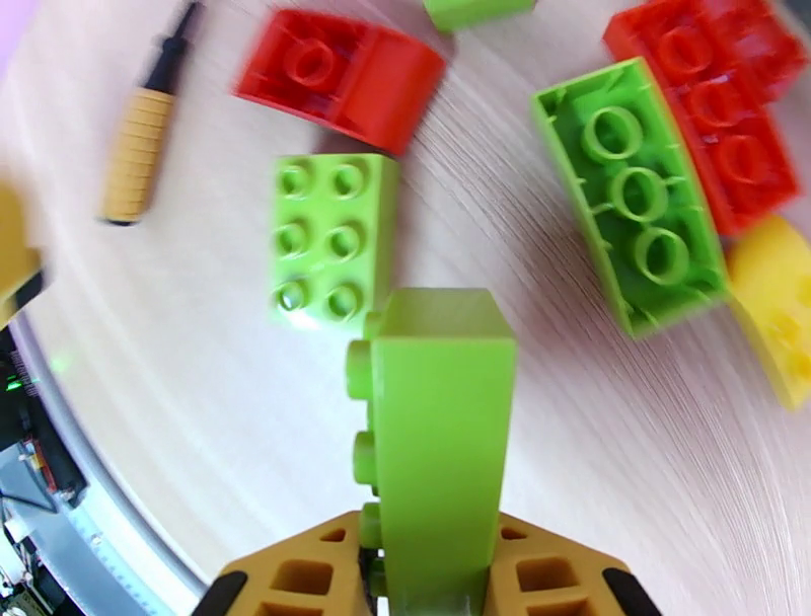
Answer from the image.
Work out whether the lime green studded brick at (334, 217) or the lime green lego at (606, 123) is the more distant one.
lime green studded brick
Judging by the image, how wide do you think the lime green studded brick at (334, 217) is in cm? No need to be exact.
3
